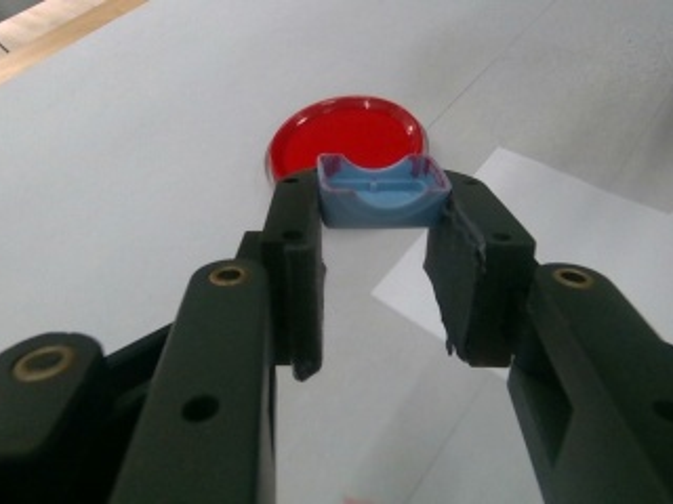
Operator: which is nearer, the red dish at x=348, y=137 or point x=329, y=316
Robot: point x=329, y=316
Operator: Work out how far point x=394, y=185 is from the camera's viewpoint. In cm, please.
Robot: around 8.5 cm
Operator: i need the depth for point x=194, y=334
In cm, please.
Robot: around 6.1 cm
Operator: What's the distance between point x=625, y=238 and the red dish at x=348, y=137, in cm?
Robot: around 13.2 cm
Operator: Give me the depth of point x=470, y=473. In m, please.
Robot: around 0.143 m
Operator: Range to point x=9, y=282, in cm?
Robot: around 21.9 cm
